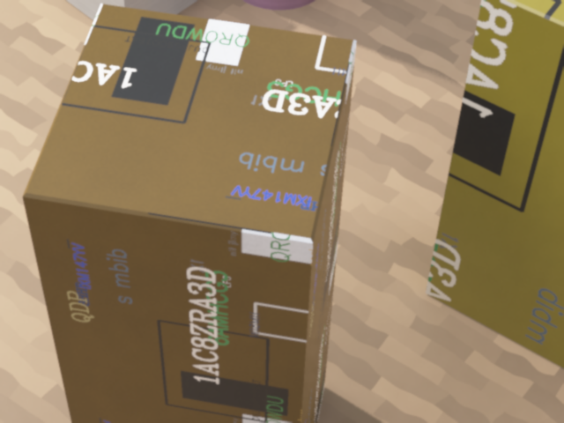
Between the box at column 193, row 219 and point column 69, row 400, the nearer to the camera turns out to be the box at column 193, row 219.
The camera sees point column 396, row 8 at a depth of 64.3 cm.
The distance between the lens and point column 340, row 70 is 34.8 cm.
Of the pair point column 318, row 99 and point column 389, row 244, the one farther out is point column 389, row 244.
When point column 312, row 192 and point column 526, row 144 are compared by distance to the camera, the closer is point column 312, row 192.
